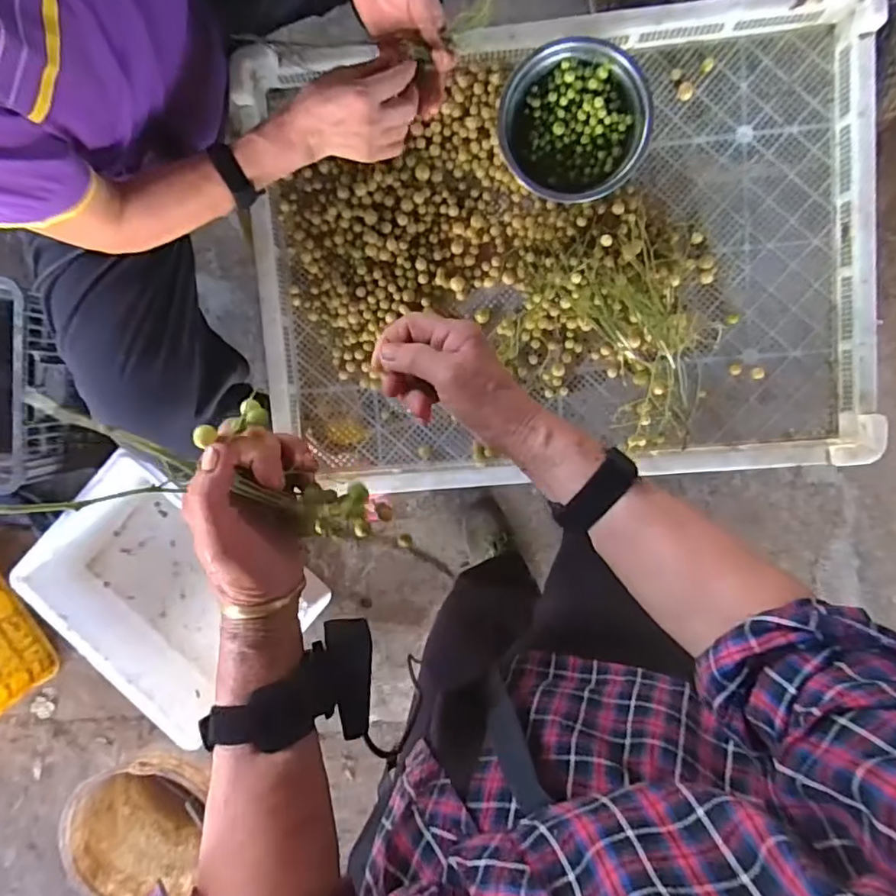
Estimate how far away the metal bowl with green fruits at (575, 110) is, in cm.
73.3
